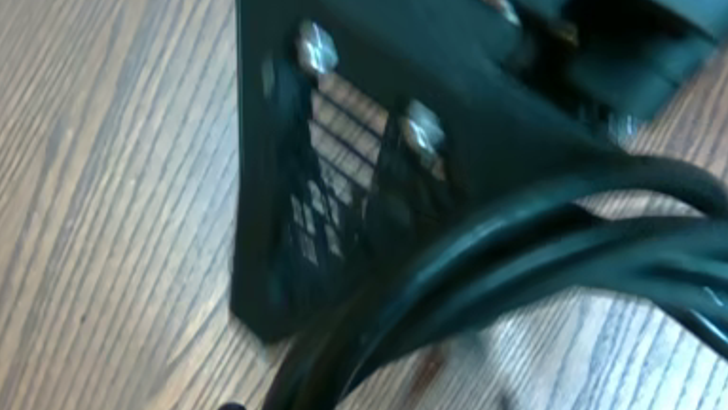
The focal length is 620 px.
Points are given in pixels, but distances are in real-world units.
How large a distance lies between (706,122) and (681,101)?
0.015 meters

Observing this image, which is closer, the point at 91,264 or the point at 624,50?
the point at 624,50

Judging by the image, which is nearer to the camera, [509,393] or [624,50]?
[624,50]

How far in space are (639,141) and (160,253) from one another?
9.76 inches

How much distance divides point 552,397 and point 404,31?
0.865 feet

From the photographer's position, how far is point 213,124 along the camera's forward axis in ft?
1.052

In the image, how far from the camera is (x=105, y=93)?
12.68 inches

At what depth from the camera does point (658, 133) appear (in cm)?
32.1

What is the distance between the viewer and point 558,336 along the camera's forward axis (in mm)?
314

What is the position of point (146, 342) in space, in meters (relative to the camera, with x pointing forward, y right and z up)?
(0.312, -0.114, -0.072)

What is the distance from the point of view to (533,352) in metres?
0.313

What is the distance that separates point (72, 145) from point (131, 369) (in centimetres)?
12.5

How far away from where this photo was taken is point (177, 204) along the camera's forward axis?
0.317 metres

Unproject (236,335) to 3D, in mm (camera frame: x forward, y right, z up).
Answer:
(312, -67, -67)

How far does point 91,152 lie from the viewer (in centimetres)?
31.9

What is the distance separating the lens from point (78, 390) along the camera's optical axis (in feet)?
1.015

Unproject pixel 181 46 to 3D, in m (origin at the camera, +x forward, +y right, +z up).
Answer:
(0.324, -0.099, 0.085)

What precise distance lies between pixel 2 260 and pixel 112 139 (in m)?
0.090

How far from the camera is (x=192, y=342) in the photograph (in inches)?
12.27

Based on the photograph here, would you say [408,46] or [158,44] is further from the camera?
[158,44]

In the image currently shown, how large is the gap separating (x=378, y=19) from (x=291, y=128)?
2.5cm
